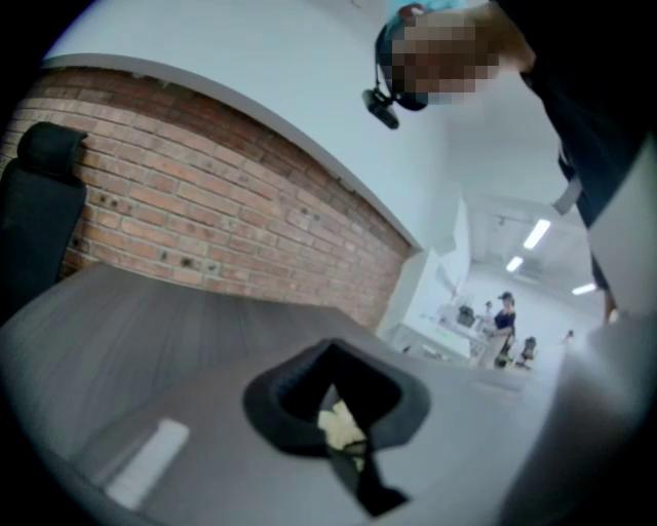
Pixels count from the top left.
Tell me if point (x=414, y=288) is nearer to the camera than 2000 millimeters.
Yes.
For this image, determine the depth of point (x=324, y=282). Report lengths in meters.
0.844
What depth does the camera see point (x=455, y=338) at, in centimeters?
111.2
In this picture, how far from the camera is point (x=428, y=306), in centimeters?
233.3
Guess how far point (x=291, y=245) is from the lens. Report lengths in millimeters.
670
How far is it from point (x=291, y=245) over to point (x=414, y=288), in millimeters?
1135
